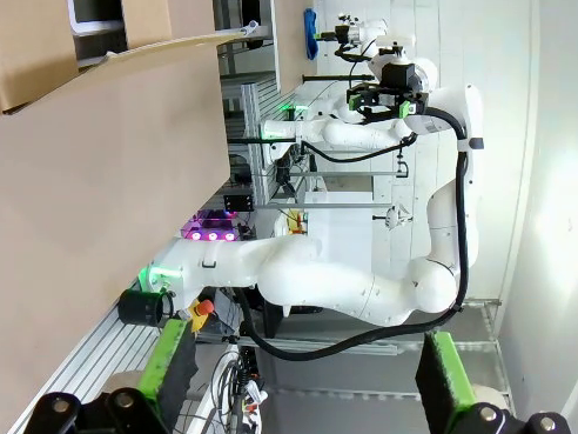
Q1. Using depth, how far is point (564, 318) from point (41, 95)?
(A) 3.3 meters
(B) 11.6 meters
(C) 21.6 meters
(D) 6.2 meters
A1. (A)

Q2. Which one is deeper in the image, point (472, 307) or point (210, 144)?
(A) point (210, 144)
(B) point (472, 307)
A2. (B)

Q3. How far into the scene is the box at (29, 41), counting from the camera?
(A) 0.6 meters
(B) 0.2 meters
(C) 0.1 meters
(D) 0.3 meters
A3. (D)

